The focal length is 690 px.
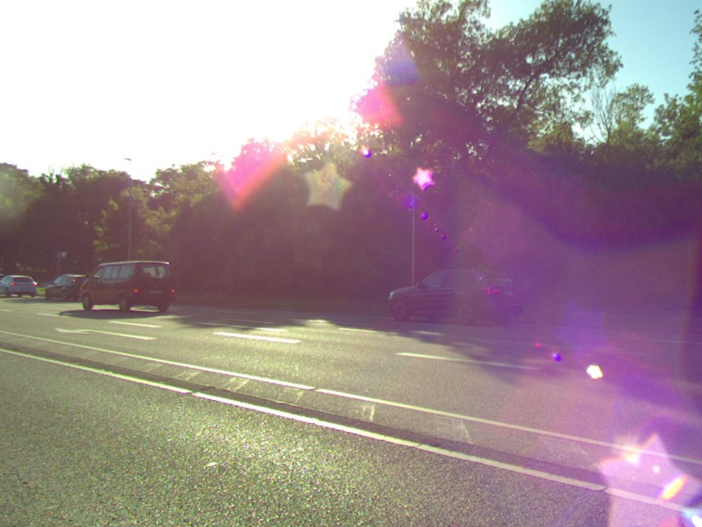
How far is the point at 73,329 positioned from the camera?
19.5m

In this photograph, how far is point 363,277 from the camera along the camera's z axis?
36.6 m

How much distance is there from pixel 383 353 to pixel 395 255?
23352 mm

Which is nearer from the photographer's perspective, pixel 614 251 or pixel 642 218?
pixel 642 218

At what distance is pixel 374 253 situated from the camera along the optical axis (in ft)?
117

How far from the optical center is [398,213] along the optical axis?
35.0 metres

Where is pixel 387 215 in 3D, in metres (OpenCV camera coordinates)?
(1.89, -2.39, 35.24)

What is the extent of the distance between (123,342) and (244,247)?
29088mm

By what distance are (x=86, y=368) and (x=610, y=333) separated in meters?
13.1

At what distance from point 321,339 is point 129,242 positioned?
5438 cm

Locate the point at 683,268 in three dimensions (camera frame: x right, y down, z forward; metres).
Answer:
(12.10, 0.18, 23.59)

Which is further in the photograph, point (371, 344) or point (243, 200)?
point (243, 200)

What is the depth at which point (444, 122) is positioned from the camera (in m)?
32.1

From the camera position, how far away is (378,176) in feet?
118

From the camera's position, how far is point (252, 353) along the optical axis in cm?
1268

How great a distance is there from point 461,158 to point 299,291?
13661 mm

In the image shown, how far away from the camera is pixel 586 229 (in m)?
25.2

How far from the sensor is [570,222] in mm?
28217

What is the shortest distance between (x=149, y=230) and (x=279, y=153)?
1562cm

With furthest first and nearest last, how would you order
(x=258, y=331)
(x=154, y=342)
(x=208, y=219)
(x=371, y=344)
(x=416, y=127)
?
(x=208, y=219) → (x=416, y=127) → (x=258, y=331) → (x=154, y=342) → (x=371, y=344)

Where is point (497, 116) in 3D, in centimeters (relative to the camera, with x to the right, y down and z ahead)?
(752, -735, 3465)

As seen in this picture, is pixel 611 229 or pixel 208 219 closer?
pixel 611 229

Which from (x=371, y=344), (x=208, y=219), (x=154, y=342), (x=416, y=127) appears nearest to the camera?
(x=371, y=344)
